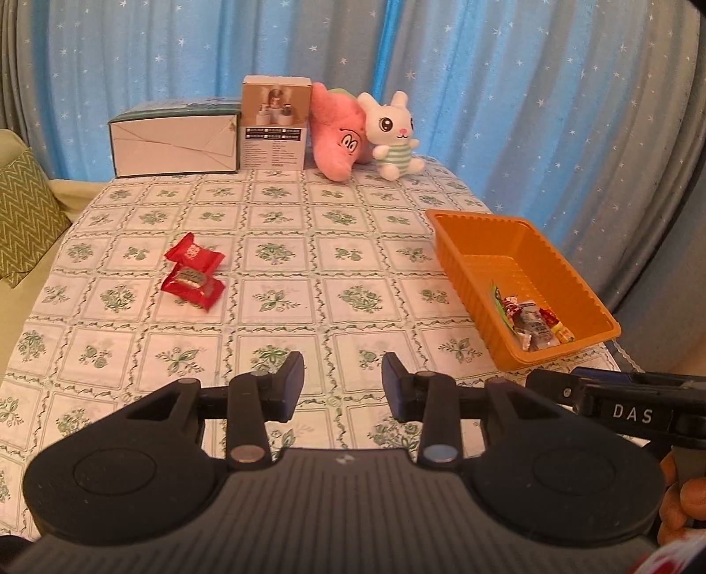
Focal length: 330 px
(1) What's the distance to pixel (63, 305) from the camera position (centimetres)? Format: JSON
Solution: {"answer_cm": 30.7}
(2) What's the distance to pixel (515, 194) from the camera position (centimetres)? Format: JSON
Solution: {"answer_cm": 94.4}
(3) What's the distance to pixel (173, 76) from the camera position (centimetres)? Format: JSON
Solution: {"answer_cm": 75.2}
